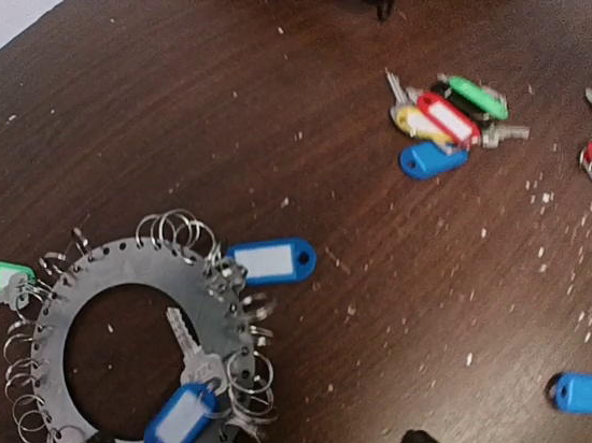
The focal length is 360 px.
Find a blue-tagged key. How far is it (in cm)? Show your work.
Location: (284, 260)
Opposite edges: (241, 265), (315, 257)
Size in pixels = √((315 - 241)² + (265 - 257)²) = 74 px
Physical size ≈ 3.8 cm
Distance from the camera = focal length × physical size / size in pixels = 360 × 3.8 / 74 = 18.5 cm
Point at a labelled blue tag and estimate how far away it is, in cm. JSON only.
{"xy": [423, 160], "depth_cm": 19.3}
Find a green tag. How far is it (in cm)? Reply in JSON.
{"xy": [2, 271], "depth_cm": 21.0}
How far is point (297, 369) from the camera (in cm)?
17.3
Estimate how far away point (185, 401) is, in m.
0.166
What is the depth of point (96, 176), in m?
0.224
